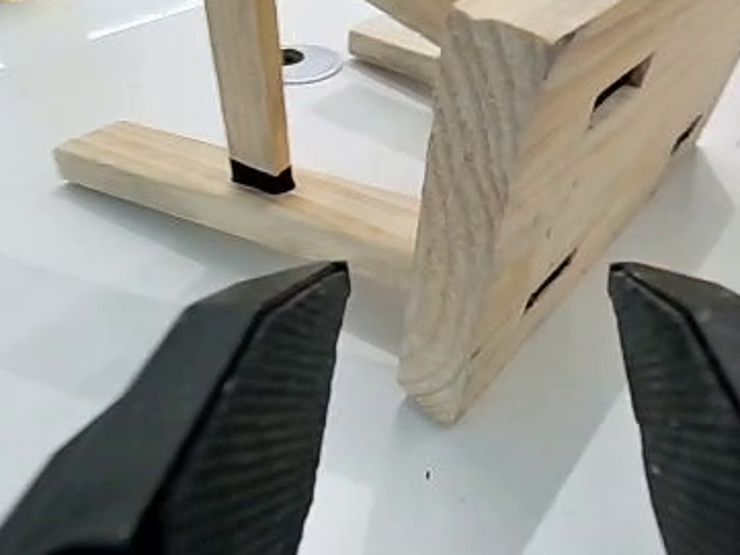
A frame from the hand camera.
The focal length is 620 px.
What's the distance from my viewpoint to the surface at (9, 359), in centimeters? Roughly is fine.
Close to 25 cm.

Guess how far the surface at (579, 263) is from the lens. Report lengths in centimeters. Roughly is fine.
Somewhere near 23 cm.

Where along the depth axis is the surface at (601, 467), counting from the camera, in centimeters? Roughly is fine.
Maybe 19 cm.

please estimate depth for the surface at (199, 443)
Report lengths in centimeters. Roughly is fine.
I'd say 6 cm.

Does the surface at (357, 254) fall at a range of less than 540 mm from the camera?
Yes.

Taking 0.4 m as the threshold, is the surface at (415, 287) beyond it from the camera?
No.

